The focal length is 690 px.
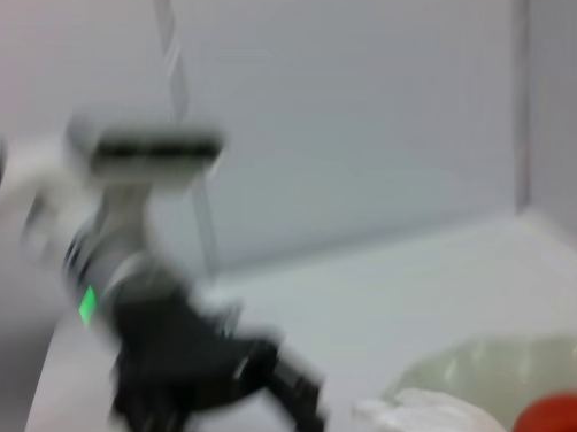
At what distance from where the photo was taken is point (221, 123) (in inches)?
32.36

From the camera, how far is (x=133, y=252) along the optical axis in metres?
0.448

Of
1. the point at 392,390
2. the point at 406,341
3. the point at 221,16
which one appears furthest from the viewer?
the point at 221,16

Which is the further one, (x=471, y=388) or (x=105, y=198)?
(x=471, y=388)

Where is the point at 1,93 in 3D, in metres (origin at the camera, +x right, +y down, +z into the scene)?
(-0.315, -0.135, 0.775)

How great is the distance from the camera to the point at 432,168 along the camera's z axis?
2.862 feet

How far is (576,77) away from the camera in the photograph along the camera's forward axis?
72.5 cm

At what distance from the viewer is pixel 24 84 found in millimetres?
775

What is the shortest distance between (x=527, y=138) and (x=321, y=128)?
0.254 meters

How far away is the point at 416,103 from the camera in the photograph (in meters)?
0.838

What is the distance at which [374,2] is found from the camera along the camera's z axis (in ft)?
2.578

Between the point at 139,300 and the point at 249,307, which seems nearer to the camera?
the point at 139,300

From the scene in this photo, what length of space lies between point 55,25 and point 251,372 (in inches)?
20.96

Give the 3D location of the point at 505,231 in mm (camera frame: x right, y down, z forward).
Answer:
(266, 19, 854)

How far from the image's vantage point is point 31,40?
2.488ft

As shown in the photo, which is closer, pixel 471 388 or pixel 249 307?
pixel 471 388

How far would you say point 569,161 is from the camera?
77.2cm

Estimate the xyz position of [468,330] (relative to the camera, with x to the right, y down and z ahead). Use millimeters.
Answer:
(172, 109, 666)

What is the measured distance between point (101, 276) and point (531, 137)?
589 mm

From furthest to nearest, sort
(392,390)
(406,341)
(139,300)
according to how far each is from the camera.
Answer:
(406,341) → (392,390) → (139,300)

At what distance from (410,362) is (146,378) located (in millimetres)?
333

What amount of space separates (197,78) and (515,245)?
0.417 metres

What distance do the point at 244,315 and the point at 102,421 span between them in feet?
0.636
